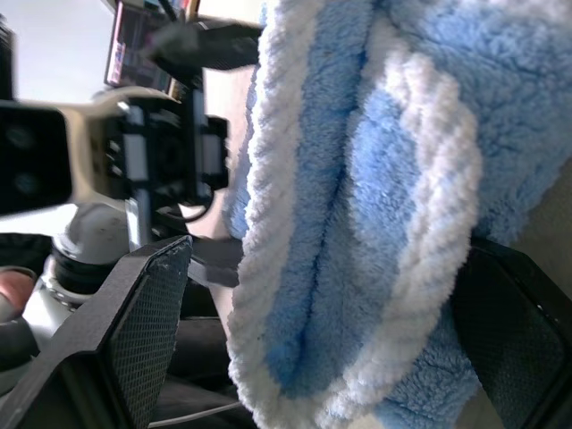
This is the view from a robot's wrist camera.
the surface at column 355, row 325 camera depth: 0.081 m
the surface at column 147, row 192 depth from viewpoint: 0.149 m
the surface at column 147, row 192 to the surface at column 547, row 216 straight line: 0.137 m
deeper object, the surface at column 138, row 330 vs the surface at column 71, row 113: The surface at column 71, row 113
Euclidean distance the surface at column 382, row 294 to the surface at column 71, row 113: 0.133 m
sensor-to-surface at column 316, row 56 distance: 0.076 m
distance camera to the surface at column 547, row 216: 0.081 m
